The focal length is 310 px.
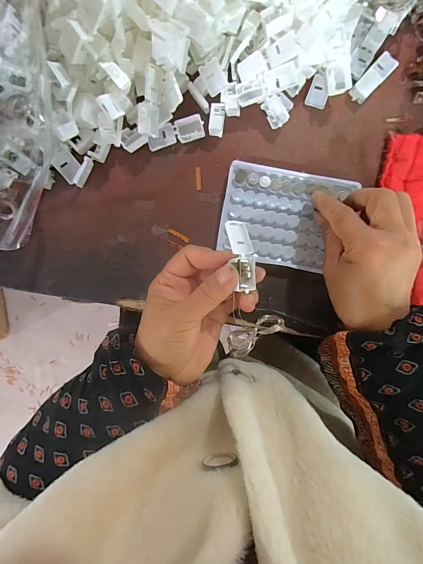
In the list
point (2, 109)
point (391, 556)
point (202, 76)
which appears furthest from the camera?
point (202, 76)

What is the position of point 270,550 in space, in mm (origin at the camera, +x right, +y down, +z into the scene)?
(25, 113, 132)

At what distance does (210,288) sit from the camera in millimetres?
235

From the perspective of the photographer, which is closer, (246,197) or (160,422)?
(160,422)

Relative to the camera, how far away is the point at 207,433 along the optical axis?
0.824ft

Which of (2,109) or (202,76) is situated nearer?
(2,109)

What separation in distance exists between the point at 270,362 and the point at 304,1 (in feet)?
1.354

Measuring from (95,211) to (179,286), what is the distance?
12.2 cm

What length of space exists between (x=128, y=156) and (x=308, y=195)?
180 mm

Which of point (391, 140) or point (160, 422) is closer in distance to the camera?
point (160, 422)

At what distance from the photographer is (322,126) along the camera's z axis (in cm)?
31.7

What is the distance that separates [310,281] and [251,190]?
0.357 feet

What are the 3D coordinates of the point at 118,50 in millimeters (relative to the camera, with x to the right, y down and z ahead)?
(-75, -187, 253)

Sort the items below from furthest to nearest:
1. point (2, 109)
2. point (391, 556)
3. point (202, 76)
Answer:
point (202, 76) → point (2, 109) → point (391, 556)

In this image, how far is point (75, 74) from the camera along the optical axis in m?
0.264

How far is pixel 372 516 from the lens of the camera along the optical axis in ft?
0.595

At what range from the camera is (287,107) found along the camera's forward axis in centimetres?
30.5

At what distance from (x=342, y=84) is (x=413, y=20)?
9.9cm

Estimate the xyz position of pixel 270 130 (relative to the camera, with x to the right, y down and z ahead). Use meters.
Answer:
(0.058, -0.149, 0.308)

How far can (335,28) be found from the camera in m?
0.275

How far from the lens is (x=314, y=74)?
0.984ft

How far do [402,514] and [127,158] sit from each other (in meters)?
0.349

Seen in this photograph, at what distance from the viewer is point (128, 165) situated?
1.005 ft
